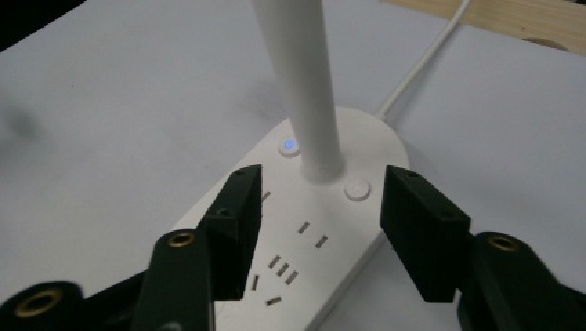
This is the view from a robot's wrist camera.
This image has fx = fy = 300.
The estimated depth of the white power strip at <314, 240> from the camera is 0.16 m.
